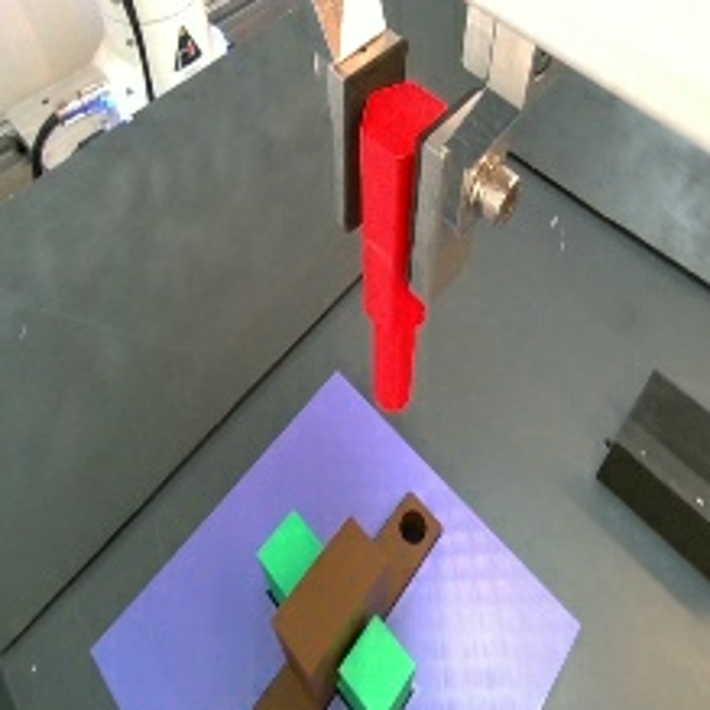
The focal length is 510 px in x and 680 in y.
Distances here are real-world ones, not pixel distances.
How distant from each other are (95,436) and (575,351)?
0.44 m

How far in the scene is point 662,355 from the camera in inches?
19.36

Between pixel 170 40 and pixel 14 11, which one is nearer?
pixel 170 40

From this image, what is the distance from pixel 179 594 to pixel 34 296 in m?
0.20

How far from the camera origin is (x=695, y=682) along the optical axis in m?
0.36

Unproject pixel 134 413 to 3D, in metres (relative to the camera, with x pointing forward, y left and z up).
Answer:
(0.422, 0.182, -0.036)

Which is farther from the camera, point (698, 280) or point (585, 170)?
point (585, 170)

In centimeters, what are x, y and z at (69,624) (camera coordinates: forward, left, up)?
(39.3, 21.8, -15.4)

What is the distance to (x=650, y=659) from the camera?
36.9cm

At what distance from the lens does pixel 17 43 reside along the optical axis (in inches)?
26.97

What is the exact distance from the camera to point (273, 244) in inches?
19.10

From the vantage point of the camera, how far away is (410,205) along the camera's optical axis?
0.443 feet

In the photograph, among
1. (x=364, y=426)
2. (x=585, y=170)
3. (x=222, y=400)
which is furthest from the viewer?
(x=585, y=170)

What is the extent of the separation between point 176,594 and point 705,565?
395 mm

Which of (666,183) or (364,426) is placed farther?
(666,183)

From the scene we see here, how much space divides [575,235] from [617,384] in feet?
0.51

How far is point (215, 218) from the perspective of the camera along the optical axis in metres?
0.46

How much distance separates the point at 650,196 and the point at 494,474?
0.32 metres

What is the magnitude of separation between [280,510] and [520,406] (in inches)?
9.21

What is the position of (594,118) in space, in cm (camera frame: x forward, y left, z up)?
(57.4, -27.8, 20.6)

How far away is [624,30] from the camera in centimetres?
6.3

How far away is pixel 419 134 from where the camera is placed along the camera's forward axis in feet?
0.41

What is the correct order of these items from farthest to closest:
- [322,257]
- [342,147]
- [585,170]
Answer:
[585,170]
[322,257]
[342,147]
